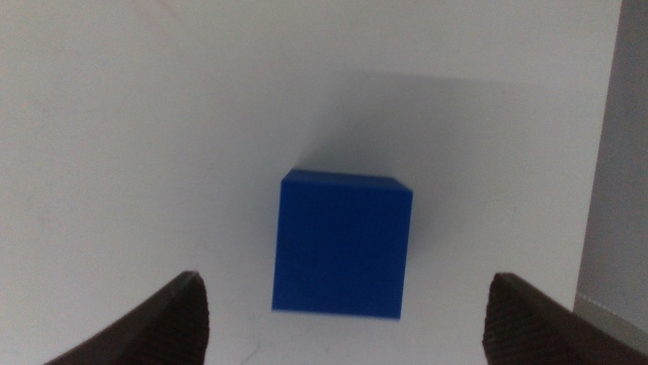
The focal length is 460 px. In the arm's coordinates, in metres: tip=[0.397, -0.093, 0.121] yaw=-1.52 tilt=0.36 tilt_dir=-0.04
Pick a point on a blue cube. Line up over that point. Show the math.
Blue cube: pixel (343, 243)
Where the gripper would land: (334, 273)
Offset right in the image ≈ 0.003 m
Offset up in the image ≈ 0.011 m
Image right, in the arm's axes = (cos(yaw), sin(yaw)) = (cos(-1.52), sin(-1.52)) = (0.051, -0.999)
Image up, in the arm's axes = (-sin(yaw), cos(yaw)) = (0.999, 0.051)
Move = offset right × image right + offset up × image up = 0.003 × (0.051, -0.999) + 0.011 × (0.999, 0.051) = (0.011, -0.002) m
Goal = tip + move = (0.397, -0.093) + (0.011, -0.002) = (0.408, -0.095) m
Length of the move = √(0.011² + (-0.002)²) = 0.011 m
Lined up already (within 0.02 m)? 0.011 < 0.02, so yes
